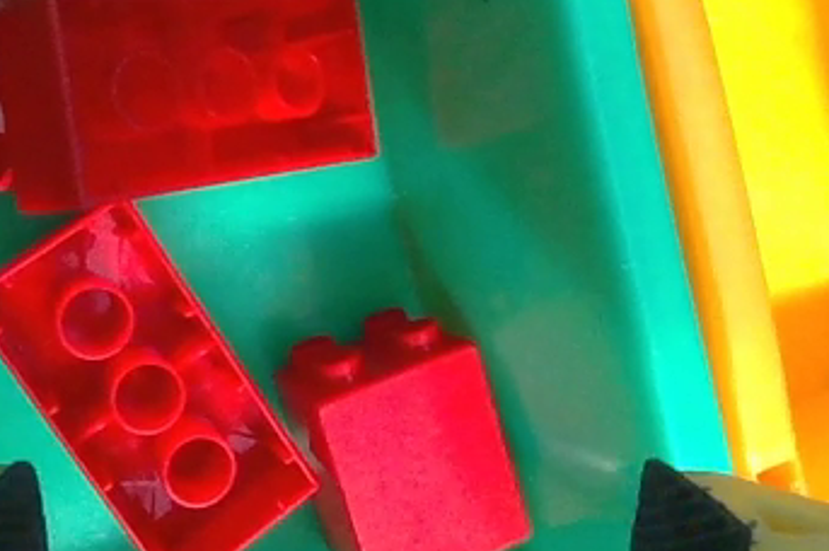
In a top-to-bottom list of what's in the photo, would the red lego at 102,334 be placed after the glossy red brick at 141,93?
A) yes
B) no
A) yes
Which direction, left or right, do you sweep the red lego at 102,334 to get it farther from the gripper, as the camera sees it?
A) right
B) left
B) left
